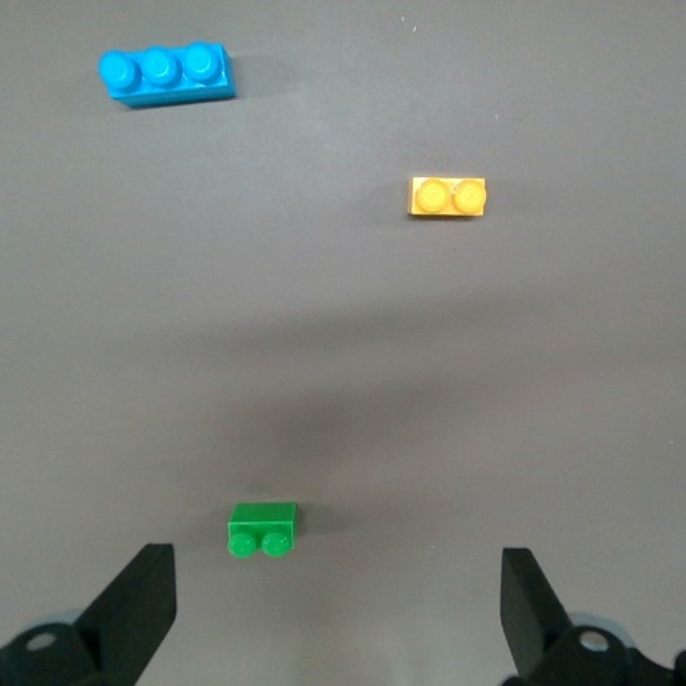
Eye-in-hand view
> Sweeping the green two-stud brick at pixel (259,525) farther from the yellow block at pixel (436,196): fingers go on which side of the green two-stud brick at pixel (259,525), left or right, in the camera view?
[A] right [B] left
[A]
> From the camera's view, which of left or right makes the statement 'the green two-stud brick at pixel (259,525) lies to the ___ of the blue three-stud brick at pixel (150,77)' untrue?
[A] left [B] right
[A]
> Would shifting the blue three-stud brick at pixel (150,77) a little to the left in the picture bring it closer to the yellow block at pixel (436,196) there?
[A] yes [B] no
[B]
